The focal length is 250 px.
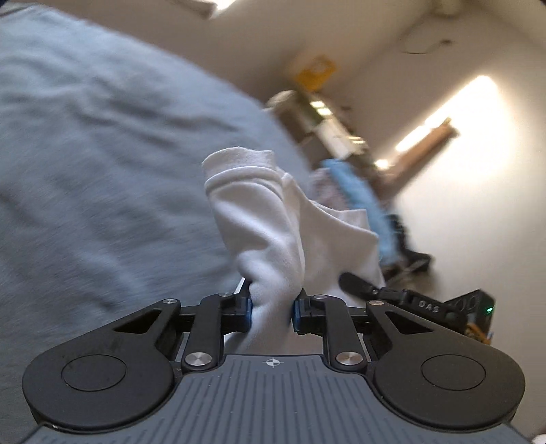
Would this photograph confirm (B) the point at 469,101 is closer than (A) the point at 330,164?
No

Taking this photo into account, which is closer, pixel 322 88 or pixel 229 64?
pixel 229 64

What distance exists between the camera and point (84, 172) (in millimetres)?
256

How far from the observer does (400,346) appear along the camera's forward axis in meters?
0.064

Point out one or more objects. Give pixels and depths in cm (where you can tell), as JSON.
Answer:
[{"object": "grey-blue bedspread", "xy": [102, 153], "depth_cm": 29.3}, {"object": "light blue cloth", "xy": [358, 191], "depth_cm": 59.3}, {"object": "white garment", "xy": [269, 218]}]

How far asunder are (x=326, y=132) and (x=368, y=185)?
1.639 feet

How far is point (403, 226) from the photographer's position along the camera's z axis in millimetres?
1466

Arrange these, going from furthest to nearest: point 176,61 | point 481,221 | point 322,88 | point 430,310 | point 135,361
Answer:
point 322,88, point 481,221, point 176,61, point 430,310, point 135,361

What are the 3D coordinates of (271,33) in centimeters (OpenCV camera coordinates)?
(-1.2, -127.0, 135.5)

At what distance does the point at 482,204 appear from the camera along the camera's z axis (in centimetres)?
129.5

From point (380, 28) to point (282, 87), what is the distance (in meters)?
1.020

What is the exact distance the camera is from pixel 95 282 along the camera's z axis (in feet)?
0.667

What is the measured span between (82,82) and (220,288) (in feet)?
1.484

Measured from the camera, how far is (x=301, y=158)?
3.355 feet

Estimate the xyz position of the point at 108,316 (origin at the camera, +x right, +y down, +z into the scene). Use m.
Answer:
(-0.157, 0.087, 0.195)

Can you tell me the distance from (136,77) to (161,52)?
32.5 cm

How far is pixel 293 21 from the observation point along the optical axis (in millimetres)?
1318

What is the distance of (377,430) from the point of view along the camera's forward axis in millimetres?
37
